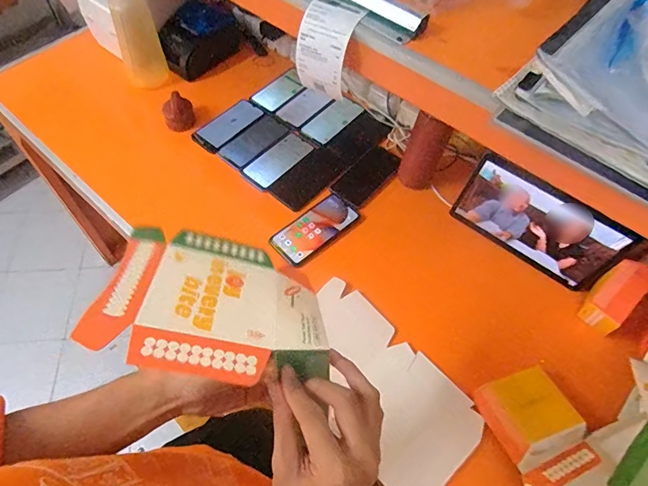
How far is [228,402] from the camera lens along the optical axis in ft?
1.260

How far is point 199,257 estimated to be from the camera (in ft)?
1.284

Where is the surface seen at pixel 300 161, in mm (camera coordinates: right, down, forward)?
(-50, -167, 858)

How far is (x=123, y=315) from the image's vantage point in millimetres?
309

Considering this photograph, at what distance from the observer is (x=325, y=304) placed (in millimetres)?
698

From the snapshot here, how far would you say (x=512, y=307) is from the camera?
773 millimetres

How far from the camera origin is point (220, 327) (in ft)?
1.076

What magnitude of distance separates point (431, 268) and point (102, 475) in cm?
62.3

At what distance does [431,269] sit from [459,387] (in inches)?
8.39

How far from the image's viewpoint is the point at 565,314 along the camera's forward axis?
29.41 inches

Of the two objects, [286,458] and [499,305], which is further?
[499,305]

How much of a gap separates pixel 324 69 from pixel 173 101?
0.423 m

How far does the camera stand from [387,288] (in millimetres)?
743

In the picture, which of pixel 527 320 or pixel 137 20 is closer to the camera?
pixel 527 320

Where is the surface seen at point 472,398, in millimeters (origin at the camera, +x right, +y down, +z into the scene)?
(217, 230, 646)

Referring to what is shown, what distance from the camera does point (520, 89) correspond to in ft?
1.616

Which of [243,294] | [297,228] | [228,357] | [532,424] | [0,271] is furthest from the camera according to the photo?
[0,271]

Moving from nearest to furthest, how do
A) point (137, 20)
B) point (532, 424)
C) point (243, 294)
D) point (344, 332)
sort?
point (243, 294)
point (532, 424)
point (344, 332)
point (137, 20)

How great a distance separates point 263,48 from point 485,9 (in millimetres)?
582

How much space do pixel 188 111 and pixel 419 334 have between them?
2.129 ft

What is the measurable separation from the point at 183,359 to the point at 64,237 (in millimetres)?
1573

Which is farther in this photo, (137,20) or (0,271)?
(0,271)

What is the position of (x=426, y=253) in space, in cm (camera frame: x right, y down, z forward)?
(18.9, 2.1, 81.2)
